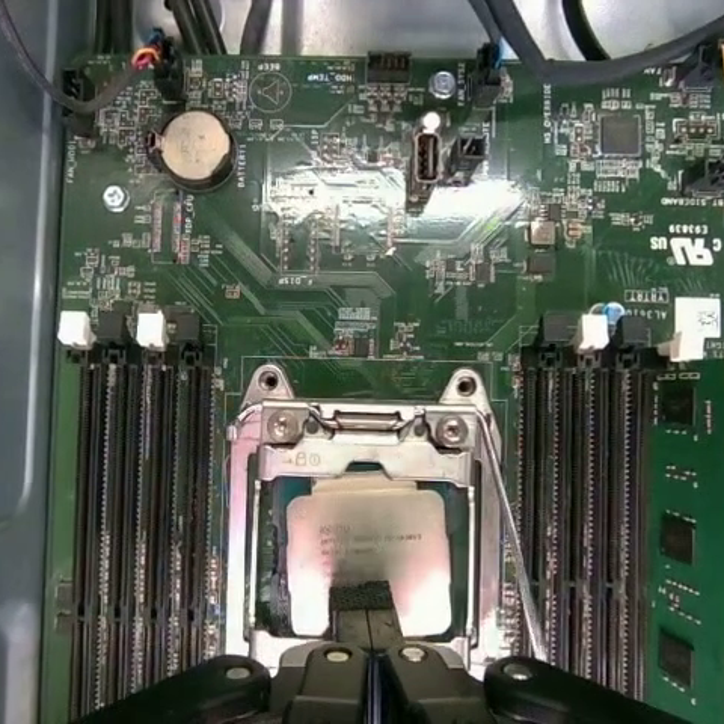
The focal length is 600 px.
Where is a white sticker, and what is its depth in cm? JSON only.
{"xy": [697, 312], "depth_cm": 17.0}
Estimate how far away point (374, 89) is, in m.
0.175
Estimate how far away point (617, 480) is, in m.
0.164
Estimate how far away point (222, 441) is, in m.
0.169
